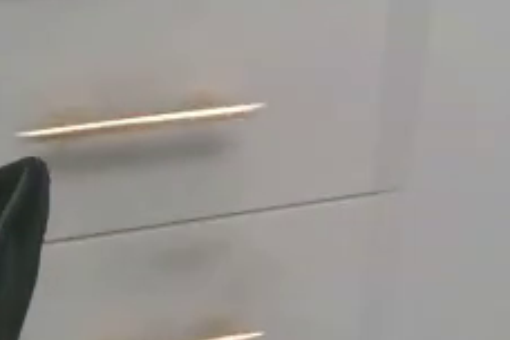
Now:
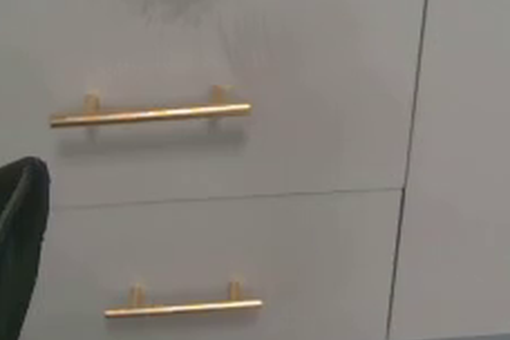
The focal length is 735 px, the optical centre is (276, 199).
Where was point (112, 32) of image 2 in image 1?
[144, 300]
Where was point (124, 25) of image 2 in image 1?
[154, 294]
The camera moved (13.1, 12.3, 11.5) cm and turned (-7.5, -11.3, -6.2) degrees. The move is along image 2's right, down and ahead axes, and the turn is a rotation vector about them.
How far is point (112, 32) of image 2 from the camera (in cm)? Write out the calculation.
In image 1: (144, 300)
Lens distortion: small
Without the rotation = (144, 300) rotated by (7.5, 11.3, 6.2) degrees = (286, 195)
Shift in x = 286 − 112 = 174 px
Pixels from centre = 286 − 276 = 10 px
Depth = (focal length × move right − pixels from centre × move ahead) ÷ shift = (735 × 13.1 − 10 × 11.5) ÷ 174 = (9628.5 − 115) ÷ 174 = 9513.5 ÷ 174 = 54.7 cm
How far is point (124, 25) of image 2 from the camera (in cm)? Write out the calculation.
In image 1: (154, 294)
Lens distortion: small
Without the rotation = (154, 294) rotated by (7.5, 11.3, 6.2) degrees = (296, 191)
Shift in x = 296 − 124 = 172 px
Pixels from centre = 296 − 276 = 20 px
Depth = (focal length × move right − pixels from centre × move ahead) ÷ shift = (735 × 13.1 − 20 × 11.5) ÷ 172 = (9628.5 − 230) ÷ 172 = 9398.5 ÷ 172 = 54.6 cm
